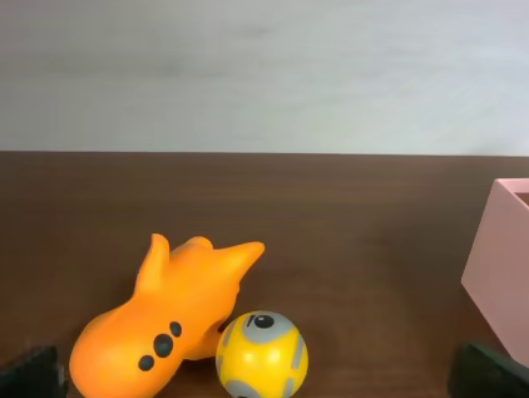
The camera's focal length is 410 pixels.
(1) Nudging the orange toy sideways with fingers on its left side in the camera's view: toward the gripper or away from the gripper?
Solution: Toward the gripper
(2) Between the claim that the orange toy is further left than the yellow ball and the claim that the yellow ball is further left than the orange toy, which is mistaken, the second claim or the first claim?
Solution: The second claim
